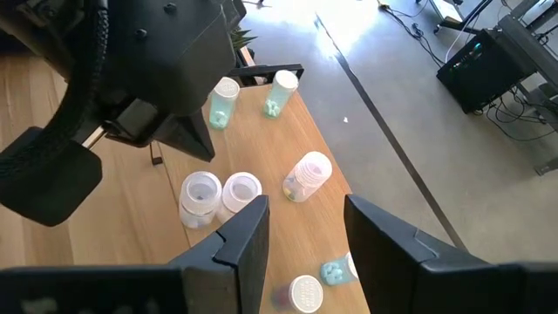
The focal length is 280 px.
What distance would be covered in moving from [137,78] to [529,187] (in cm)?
290.2

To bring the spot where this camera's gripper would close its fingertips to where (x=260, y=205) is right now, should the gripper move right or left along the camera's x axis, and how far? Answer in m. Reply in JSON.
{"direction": "left", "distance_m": 0.019}

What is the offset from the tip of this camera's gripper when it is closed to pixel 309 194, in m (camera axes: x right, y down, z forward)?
(0.016, 0.020, 0.193)

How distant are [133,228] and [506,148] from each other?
2.88m

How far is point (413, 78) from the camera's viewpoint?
240.0 centimetres

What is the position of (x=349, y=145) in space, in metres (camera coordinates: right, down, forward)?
(0.411, -0.079, 1.791)

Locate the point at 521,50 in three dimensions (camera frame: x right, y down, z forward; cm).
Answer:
(179.3, -81.3, 211.1)

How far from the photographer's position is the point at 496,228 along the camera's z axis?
1866mm

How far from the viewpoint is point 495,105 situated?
253.0 centimetres

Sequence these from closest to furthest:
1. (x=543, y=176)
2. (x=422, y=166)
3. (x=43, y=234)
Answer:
1. (x=43, y=234)
2. (x=422, y=166)
3. (x=543, y=176)

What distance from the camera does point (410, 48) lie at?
8.613ft

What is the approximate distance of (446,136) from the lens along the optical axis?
216.3cm

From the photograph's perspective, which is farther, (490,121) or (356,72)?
(490,121)

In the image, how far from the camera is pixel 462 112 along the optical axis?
2388mm

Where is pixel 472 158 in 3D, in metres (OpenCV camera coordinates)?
(1.433, 0.005, 2.138)

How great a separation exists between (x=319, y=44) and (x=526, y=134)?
2.08 metres

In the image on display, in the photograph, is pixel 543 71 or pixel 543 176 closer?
pixel 543 71

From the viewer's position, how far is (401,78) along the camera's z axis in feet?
7.68

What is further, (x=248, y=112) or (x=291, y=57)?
(x=291, y=57)

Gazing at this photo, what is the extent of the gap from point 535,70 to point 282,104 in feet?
8.60

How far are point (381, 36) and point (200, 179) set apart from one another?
9.054 ft

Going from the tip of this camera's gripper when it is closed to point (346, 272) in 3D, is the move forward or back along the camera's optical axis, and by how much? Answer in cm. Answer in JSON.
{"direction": "forward", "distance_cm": 14.1}

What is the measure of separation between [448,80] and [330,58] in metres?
1.14

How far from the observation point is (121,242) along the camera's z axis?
36.9 cm

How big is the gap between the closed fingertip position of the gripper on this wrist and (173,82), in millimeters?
78

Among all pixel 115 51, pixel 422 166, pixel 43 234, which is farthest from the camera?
pixel 422 166

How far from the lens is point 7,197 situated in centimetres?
11.7
